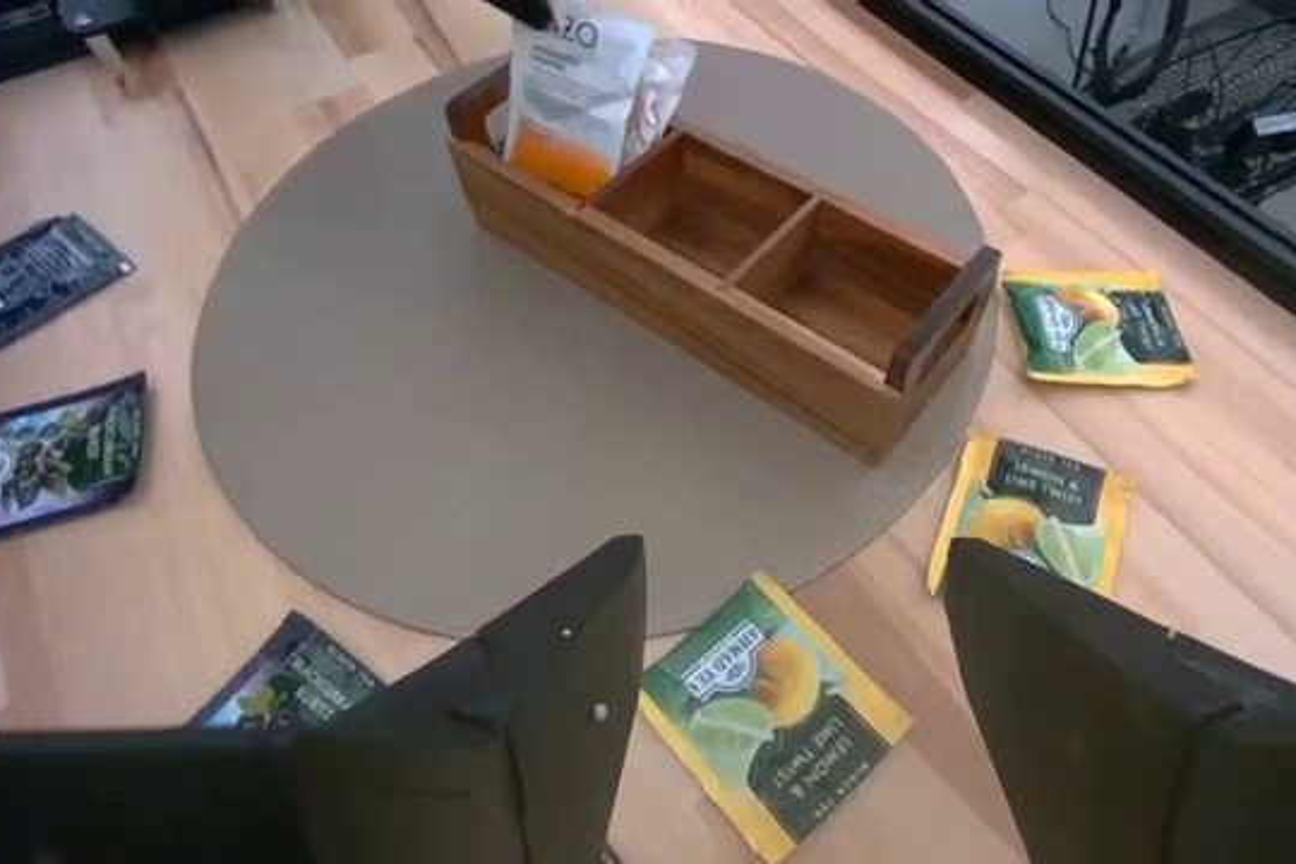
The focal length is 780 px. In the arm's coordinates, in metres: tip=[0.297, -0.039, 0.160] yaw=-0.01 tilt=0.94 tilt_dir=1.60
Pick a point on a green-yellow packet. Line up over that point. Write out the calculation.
Green-yellow packet: pixel (764, 704)
Spot straight below the gripper: (788, 781)
Offset right in the image ≈ -0.007 m
Offset up in the image ≈ 0.025 m
Image right, in the arm's axes = (cos(yaw), sin(yaw)) = (cos(-0.01), sin(-0.01)) = (1.000, -0.010)
Image up, in the arm's axes = (-sin(yaw), cos(yaw)) = (0.010, 1.000)
Move = offset right × image right + offset up × image up = -0.007 × (1.000, -0.010) + 0.025 × (0.010, 1.000) = (-0.007, 0.025) m
Target = tip + move = (0.297, -0.039) + (-0.007, 0.025) = (0.290, -0.014) m
Length of the move = √((-0.007)² + 0.025²) = 0.026 m
Already lined up (within 0.02 m)? 0.026 ≥ 0.02, so no
